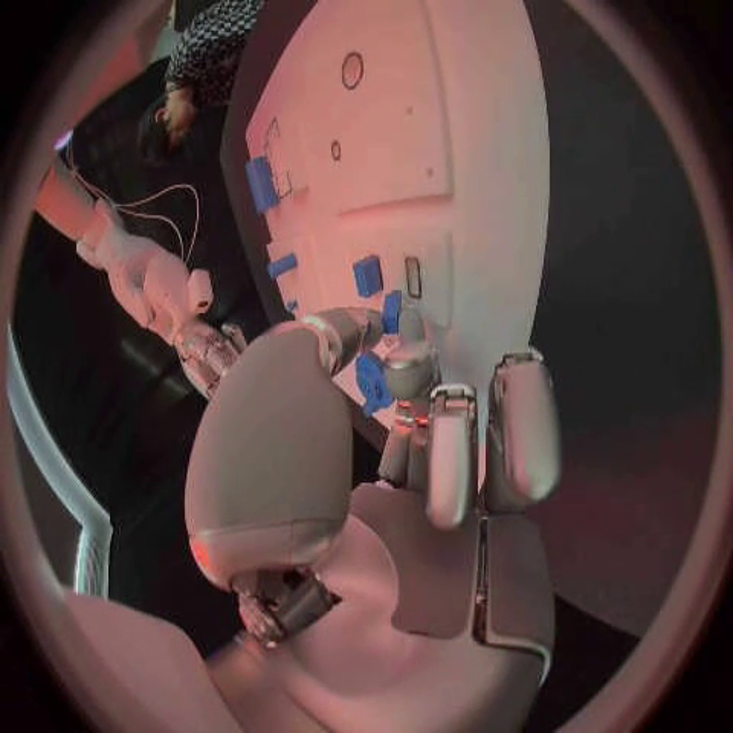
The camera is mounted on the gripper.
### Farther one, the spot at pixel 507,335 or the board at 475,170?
The spot at pixel 507,335.

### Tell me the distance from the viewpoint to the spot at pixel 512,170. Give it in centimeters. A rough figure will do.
7 cm.

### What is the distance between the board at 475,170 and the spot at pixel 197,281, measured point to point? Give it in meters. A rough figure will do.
0.36 m.

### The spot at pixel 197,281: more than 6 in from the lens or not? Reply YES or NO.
YES.

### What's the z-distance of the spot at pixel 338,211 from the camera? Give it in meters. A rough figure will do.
0.15 m.

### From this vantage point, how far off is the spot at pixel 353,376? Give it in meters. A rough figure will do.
0.30 m.

